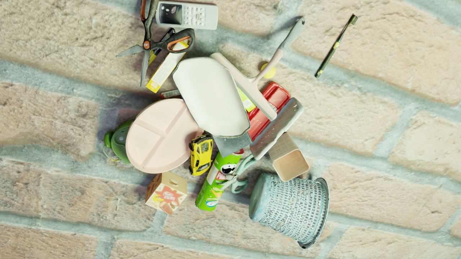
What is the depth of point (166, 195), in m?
0.974
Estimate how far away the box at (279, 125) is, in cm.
92.3
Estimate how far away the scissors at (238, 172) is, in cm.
101.0
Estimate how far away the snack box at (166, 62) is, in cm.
81.1
